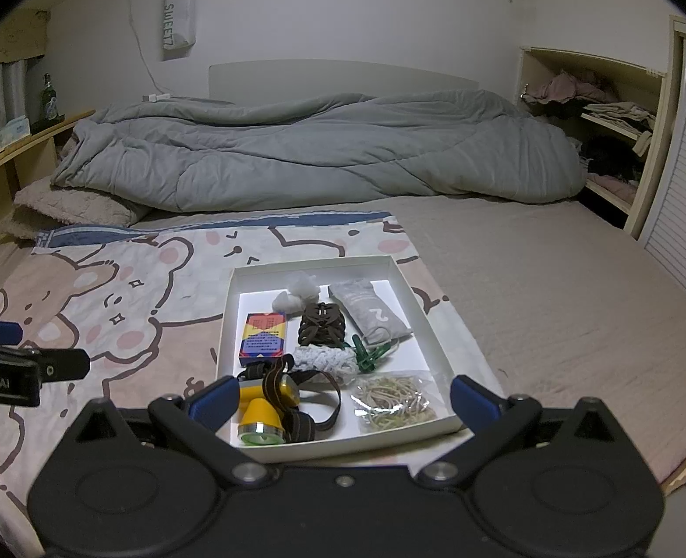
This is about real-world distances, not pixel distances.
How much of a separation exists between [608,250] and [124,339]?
120.5cm

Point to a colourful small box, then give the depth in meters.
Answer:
[262, 335], 0.433 meters

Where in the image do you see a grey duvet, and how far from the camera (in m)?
[319,151], 0.854 m

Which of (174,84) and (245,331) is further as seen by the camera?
(174,84)

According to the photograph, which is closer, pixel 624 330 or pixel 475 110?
pixel 624 330

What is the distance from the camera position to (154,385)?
0.366 metres

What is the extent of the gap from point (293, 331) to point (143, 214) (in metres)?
0.674

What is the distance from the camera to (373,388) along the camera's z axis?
1.197 ft

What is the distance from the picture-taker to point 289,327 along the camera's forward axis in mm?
475

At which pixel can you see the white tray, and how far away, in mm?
(418, 312), 455 mm

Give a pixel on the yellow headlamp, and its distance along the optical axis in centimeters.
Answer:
[264,408], 31.2 centimeters

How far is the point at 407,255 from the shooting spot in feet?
2.028

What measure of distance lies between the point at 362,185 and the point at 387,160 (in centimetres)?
10.4

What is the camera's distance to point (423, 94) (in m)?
1.078

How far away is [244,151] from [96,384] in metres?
0.720

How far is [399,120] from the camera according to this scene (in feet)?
3.397

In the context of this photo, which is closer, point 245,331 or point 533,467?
point 533,467

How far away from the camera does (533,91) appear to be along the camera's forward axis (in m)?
1.155

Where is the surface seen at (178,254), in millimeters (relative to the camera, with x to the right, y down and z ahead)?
(-336, -53, 605)

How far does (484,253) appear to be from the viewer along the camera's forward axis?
689mm

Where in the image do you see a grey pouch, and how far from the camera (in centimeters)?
(369, 318), 45.8 centimeters

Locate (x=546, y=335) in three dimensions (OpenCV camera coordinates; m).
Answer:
(0.350, 0.093, 0.478)

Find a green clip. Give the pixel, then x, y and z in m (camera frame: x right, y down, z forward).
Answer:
(369,355), at (0.034, 0.097, 0.405)
